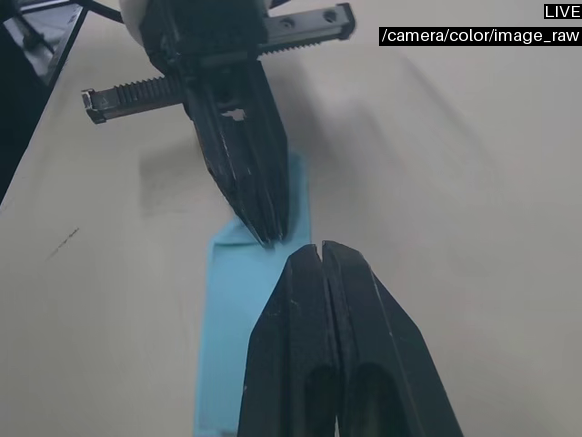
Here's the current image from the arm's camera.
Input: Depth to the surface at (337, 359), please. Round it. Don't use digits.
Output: Six centimetres
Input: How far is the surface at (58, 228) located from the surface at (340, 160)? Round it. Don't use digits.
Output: Fourteen centimetres
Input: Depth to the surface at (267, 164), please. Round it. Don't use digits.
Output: Fourteen centimetres
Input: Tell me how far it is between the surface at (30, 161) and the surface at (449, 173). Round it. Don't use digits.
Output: Twenty-two centimetres
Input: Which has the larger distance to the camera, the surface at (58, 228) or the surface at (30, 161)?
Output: The surface at (30, 161)
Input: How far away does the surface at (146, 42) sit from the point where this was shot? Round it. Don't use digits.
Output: Fourteen centimetres
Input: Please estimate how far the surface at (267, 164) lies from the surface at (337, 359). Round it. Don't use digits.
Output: Nine centimetres
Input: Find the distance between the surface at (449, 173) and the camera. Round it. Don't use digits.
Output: Sixteen centimetres
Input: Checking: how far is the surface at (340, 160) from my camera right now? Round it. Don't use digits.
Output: Seventeen centimetres
